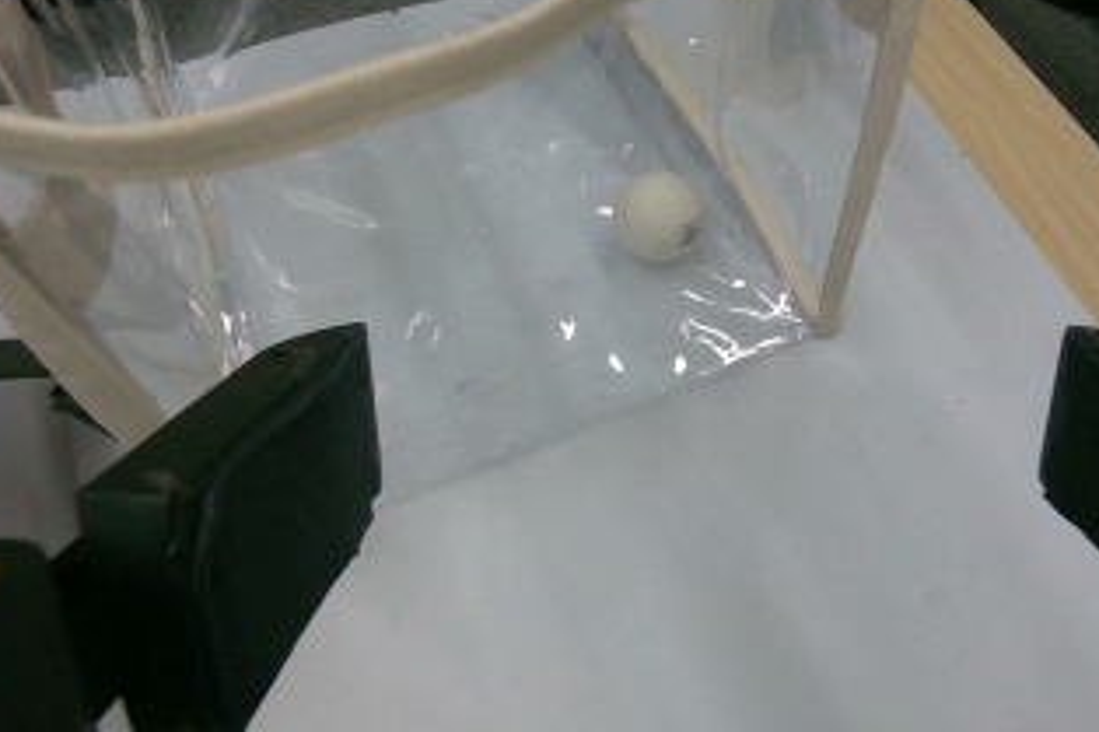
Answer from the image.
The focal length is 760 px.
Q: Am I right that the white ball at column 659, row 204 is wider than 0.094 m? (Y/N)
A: N.
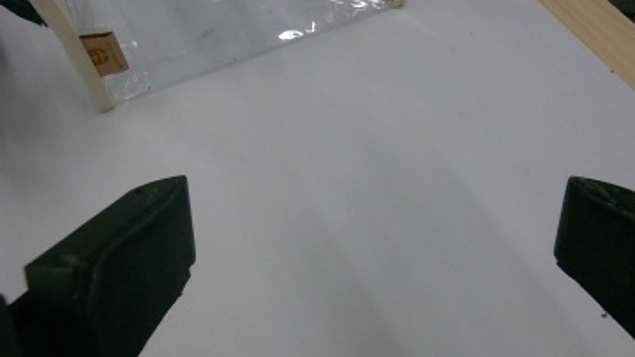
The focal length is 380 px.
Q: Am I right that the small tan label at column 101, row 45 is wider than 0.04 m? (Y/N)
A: N.
